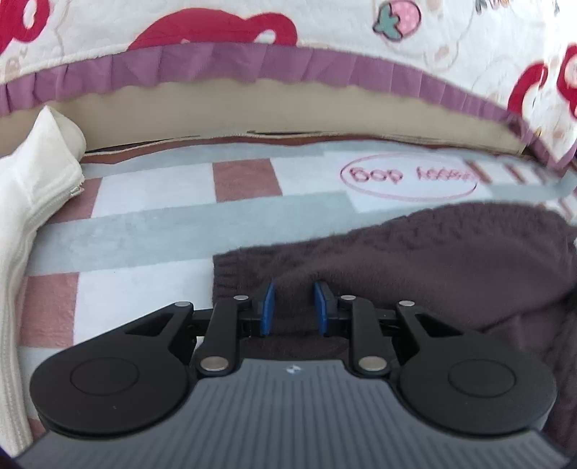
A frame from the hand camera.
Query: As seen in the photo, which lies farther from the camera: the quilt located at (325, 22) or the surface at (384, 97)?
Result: My answer is the surface at (384, 97).
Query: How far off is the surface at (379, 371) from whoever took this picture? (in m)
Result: 0.059 meters.
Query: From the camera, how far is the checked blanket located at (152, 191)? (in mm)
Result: About 271 millimeters from the camera.
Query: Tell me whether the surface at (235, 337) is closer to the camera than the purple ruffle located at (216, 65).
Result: Yes
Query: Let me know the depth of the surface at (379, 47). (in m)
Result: Roughly 0.270 meters from the viewpoint.
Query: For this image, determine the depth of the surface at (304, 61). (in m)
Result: 0.265 meters or so.
